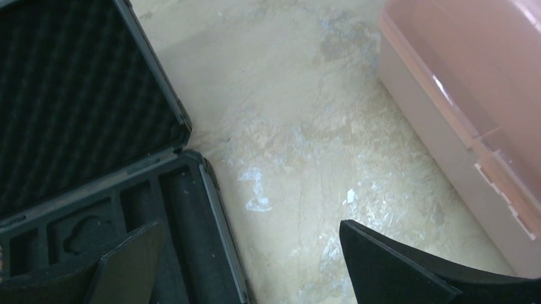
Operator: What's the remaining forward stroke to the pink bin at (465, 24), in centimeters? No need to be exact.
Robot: Around 14 centimeters forward.
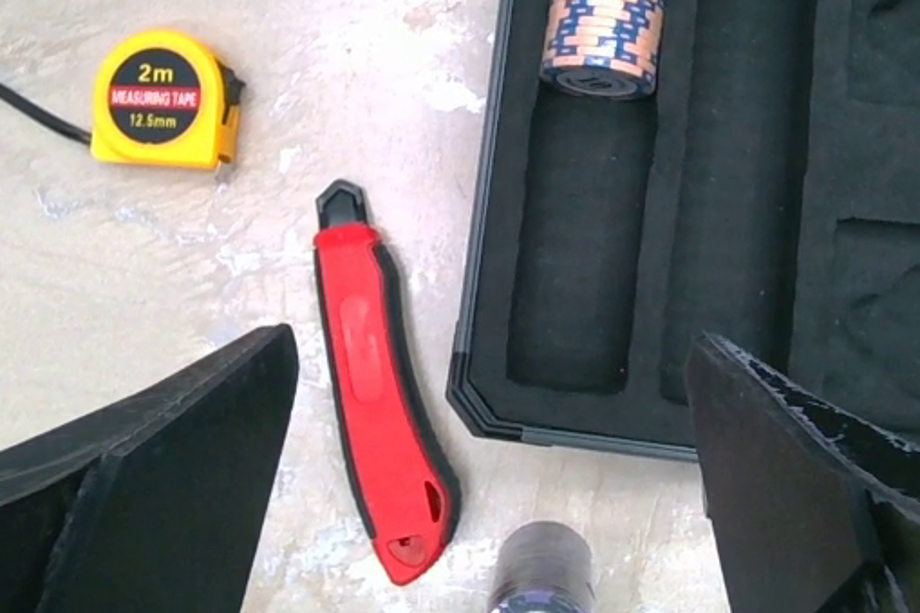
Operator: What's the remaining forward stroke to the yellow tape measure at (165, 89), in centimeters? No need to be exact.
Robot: Around 17 centimeters forward.
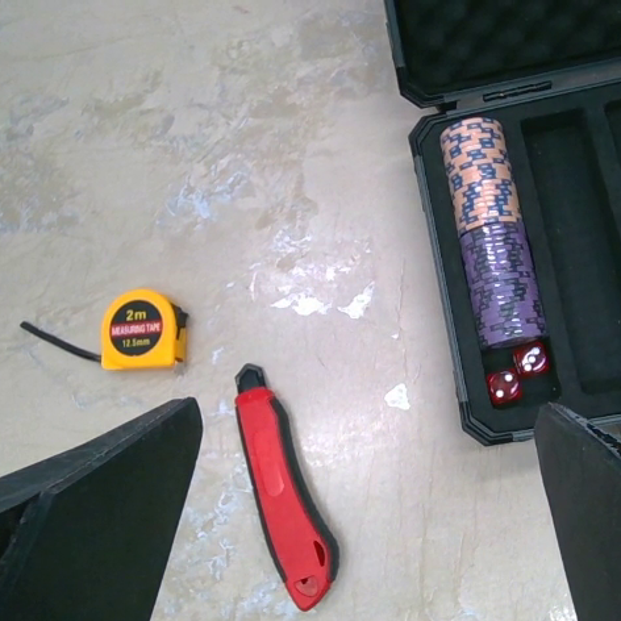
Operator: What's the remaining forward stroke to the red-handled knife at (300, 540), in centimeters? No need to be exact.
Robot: Around 5 centimeters forward.
